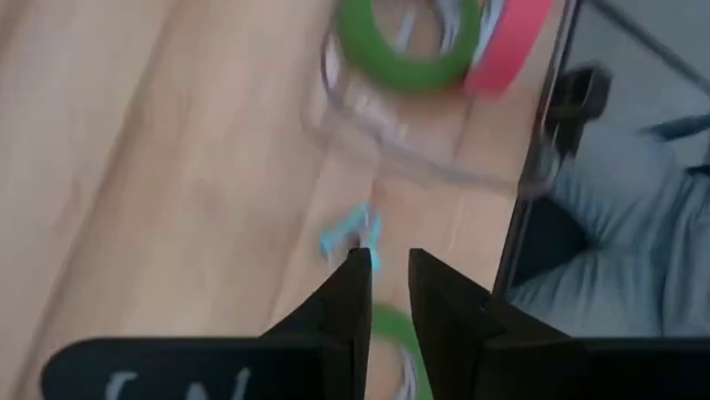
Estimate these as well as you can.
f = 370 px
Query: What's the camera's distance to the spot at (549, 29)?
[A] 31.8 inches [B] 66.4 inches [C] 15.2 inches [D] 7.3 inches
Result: [C] 15.2 inches
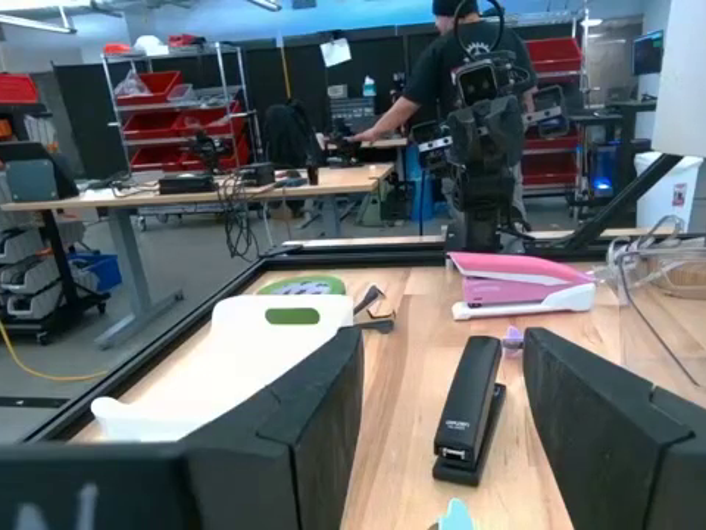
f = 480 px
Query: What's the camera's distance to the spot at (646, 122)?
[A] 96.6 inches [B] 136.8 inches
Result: [B] 136.8 inches
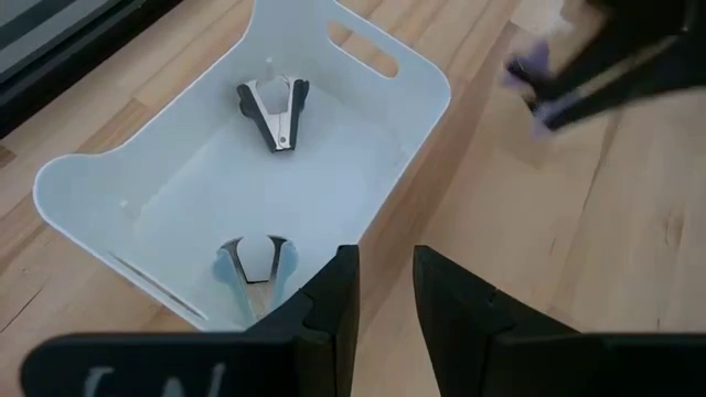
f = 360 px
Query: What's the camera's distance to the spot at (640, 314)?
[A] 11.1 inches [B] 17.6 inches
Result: [A] 11.1 inches
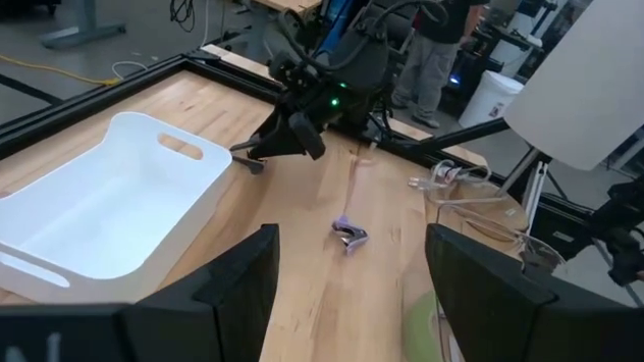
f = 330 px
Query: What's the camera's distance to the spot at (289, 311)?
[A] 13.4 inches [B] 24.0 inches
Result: [A] 13.4 inches
